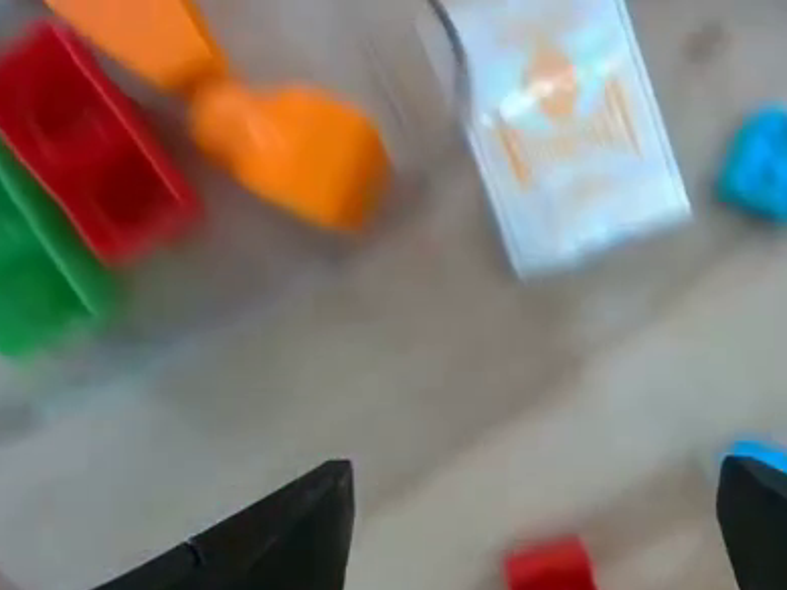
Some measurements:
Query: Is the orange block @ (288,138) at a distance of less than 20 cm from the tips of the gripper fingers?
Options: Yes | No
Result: Yes
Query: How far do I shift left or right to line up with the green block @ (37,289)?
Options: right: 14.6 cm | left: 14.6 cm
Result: left: 14.6 cm
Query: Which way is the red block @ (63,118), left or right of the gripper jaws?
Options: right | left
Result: left
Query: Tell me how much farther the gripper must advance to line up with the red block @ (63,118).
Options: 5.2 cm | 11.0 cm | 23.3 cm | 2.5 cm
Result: 11.0 cm
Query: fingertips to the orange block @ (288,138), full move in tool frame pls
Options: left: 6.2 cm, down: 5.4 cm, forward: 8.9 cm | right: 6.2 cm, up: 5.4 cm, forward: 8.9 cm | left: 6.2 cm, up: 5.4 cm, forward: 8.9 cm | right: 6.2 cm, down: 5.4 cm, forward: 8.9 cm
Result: left: 6.2 cm, up: 5.4 cm, forward: 8.9 cm
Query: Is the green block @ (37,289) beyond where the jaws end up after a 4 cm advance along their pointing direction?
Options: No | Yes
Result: Yes
